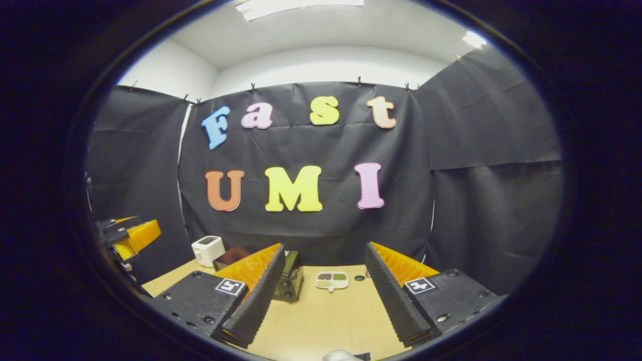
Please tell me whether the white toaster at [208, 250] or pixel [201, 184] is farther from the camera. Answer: pixel [201, 184]
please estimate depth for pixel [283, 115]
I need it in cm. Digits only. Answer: 101.5
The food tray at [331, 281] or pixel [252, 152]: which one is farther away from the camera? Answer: pixel [252, 152]
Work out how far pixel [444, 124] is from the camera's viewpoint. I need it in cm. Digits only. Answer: 72.8
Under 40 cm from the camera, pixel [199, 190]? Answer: Nope
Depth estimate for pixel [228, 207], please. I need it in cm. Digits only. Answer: 91.8
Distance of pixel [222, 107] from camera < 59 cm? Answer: Nope
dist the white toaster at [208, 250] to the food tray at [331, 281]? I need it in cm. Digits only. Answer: 70.2
